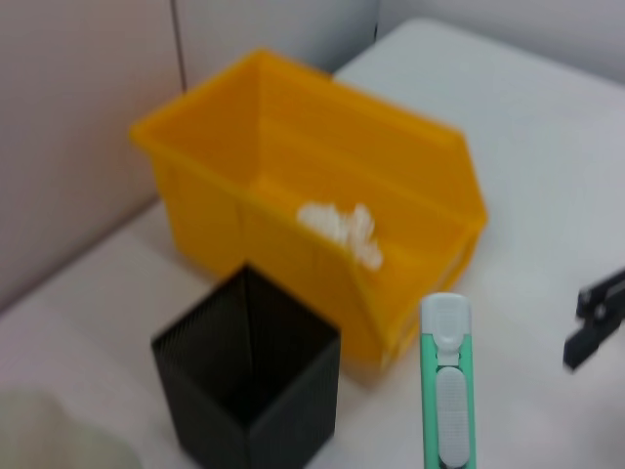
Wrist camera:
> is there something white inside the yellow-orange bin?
Yes, there's a small white clump in it.
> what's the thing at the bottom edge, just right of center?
a green and white handheld tool
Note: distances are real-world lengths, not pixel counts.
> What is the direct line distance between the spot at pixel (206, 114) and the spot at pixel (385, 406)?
About 24.2 centimeters, straight-line.
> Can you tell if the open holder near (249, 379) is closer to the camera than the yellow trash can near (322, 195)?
Yes.
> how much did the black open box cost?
can't tell from the photo
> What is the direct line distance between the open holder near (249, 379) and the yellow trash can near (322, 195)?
It comes to 17.0 centimeters.
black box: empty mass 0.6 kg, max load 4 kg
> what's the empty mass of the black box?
0.6 kg
